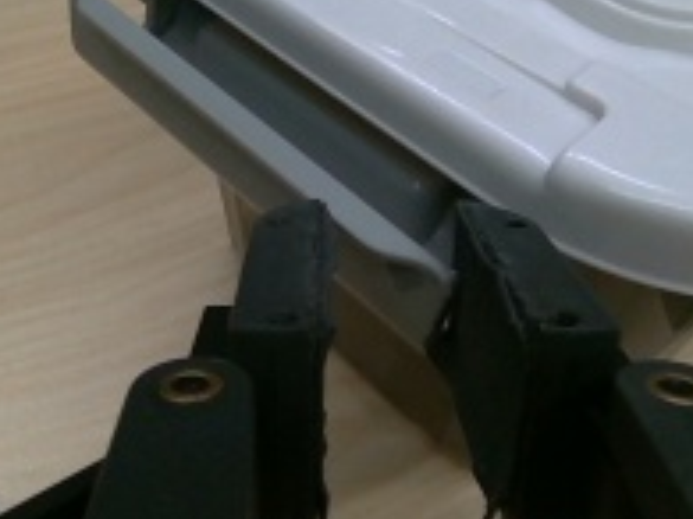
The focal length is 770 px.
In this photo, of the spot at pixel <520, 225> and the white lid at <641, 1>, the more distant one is the white lid at <641, 1>.
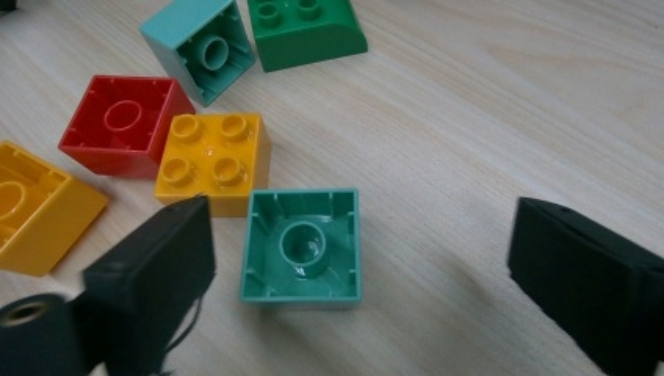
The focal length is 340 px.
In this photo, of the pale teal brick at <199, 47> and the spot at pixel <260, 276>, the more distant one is the pale teal brick at <199, 47>.
